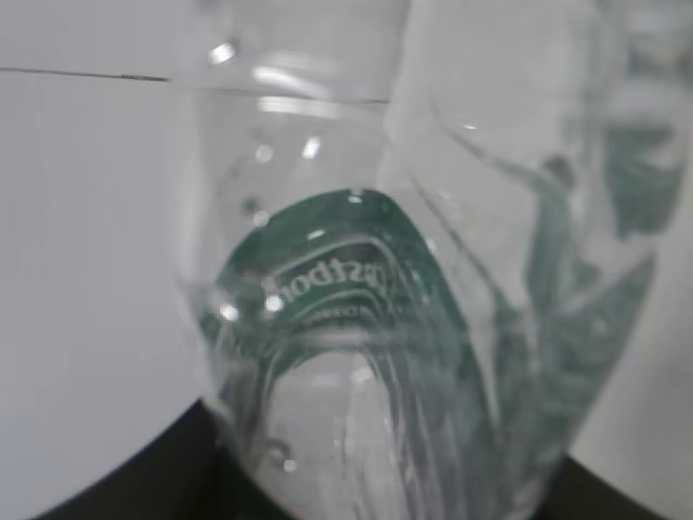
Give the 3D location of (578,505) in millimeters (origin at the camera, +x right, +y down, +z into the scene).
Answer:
(30, 34, 69)

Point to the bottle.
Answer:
(433, 326)

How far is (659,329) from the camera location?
0.658 feet

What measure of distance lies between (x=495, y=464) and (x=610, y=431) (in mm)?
178

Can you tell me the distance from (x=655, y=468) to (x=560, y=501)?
0.165m

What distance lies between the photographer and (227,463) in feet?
0.254

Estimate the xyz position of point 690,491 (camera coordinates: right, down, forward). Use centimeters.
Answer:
(11.8, 8.5, 18.4)

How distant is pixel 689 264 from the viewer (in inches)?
7.38

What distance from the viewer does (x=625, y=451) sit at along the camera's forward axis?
216mm

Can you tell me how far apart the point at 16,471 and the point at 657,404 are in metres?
0.346

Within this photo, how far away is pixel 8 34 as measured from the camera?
363 millimetres

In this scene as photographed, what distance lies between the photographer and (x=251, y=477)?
0.086 meters

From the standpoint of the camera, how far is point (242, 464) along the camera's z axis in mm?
80

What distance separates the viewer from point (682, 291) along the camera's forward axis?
0.190m

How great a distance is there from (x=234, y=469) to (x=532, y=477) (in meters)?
0.042
